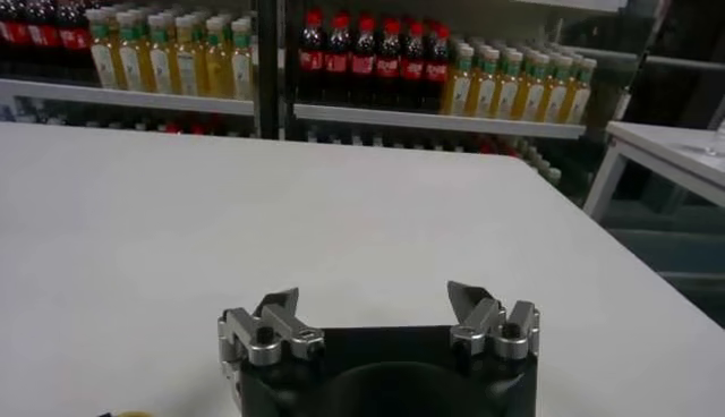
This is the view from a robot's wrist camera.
distance camera the spot at pixel (90, 158)
1: 0.493 meters 2: 0.288 meters 3: 0.168 meters 4: 0.845 meters
1
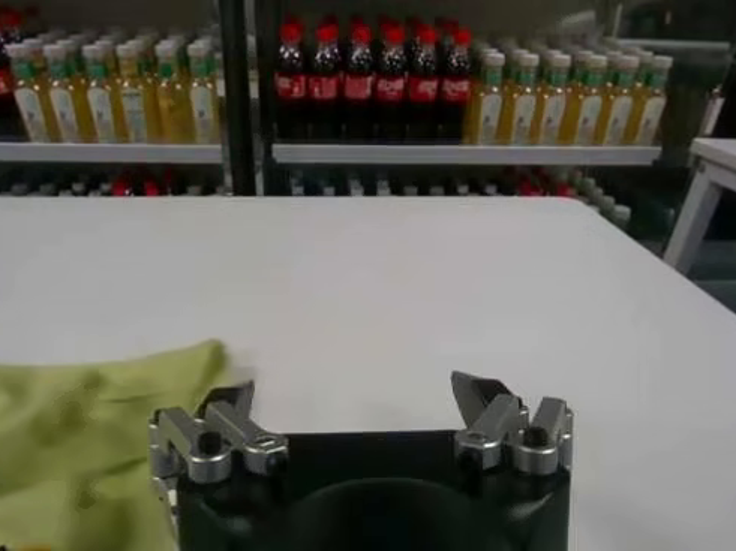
distance camera the spot at pixel (143, 122)
1: 2.007 meters 2: 1.040 meters
2
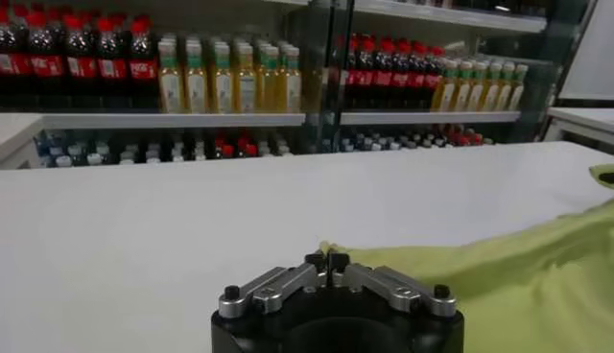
distance camera the spot at pixel (472, 191)
1: 0.480 meters 2: 0.264 meters 3: 0.145 meters 4: 0.874 meters
1
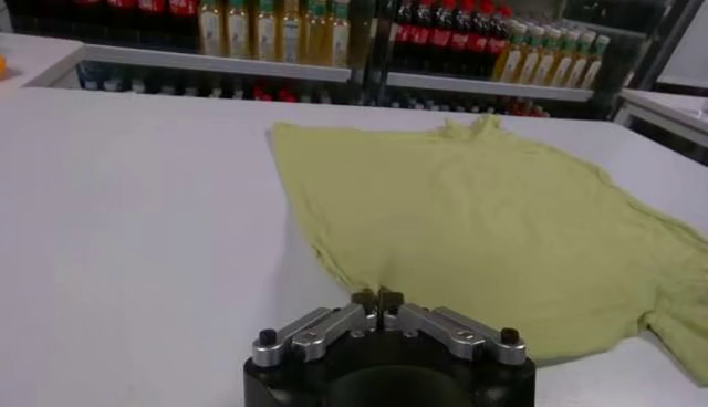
distance camera the spot at pixel (644, 49)
1: 0.699 meters 2: 1.258 meters
2
